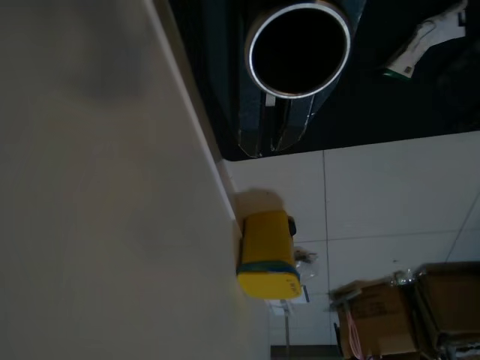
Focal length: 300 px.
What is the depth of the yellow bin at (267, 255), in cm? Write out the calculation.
Physical span ≈ 17.7 cm
Opposite edges: (242, 259), (292, 253)
Span in the image = sqrt((292 - 242)^2 + (259 - 253)^2) = 50 px
Distance from the camera = focal length * physical span / span in the image = 300 * 17.7 / 50 = 106.2 cm
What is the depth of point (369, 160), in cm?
95.0
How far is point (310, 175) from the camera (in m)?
1.02
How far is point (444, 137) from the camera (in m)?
0.87
